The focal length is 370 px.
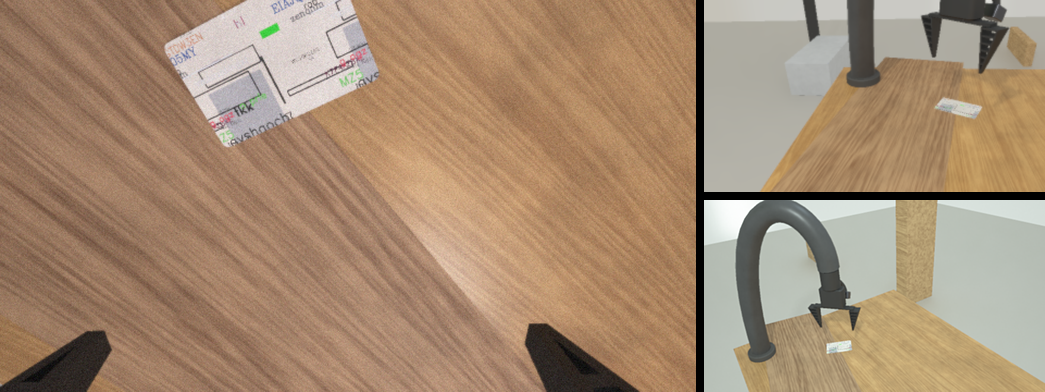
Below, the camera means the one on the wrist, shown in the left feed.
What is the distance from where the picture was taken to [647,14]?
0.168 metres

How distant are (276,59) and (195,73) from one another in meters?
0.039

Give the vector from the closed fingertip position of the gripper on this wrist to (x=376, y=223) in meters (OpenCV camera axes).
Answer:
(0.024, -0.018, 0.123)

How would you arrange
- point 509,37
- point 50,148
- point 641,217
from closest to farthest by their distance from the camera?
1. point 509,37
2. point 50,148
3. point 641,217

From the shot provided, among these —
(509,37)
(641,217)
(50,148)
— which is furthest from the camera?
(641,217)

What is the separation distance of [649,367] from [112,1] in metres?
0.395

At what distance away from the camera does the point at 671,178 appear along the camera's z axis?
203mm

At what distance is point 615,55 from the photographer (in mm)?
175

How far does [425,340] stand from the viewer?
0.254 metres

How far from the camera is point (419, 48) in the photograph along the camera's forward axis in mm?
173

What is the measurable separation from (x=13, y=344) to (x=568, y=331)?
0.376m

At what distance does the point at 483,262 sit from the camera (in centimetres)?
22.7

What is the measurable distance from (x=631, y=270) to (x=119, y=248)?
309 millimetres

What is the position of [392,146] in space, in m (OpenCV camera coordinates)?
(0.023, -0.026, 0.194)

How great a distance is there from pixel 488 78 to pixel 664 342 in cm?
23.2

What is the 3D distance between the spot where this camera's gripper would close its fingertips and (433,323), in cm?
17.7

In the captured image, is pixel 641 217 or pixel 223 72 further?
pixel 641 217

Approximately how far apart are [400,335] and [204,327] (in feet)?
0.428

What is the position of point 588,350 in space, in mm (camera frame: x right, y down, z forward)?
(168, 107, 260)

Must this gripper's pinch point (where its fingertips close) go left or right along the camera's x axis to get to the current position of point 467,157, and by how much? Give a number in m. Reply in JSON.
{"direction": "right", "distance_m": 0.070}

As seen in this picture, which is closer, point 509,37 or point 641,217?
point 509,37

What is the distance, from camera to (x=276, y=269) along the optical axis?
22.7 centimetres

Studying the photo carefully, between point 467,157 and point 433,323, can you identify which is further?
point 433,323

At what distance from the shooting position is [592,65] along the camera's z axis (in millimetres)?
177

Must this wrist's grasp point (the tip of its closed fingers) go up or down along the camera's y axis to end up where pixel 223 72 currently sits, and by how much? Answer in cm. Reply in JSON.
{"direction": "up", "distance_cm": 9.2}

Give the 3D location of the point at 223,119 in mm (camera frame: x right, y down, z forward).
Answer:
(-62, -38, 185)

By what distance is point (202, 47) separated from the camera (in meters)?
0.171
